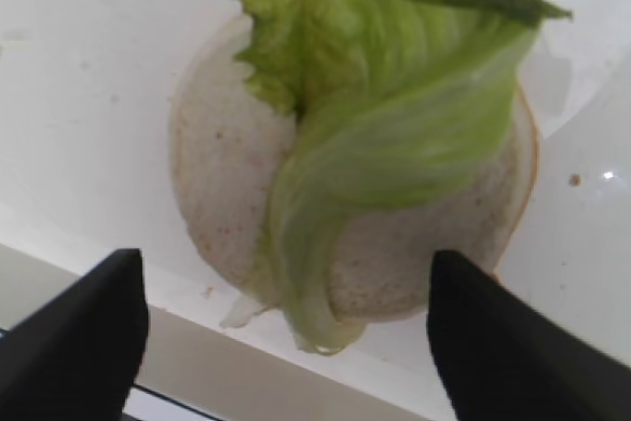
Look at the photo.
Which is closer to the gripper's fingertips, the metal tray at <81, 66> or the light green lettuce at <394, 119>?
a: the light green lettuce
b: the metal tray
-> a: the light green lettuce
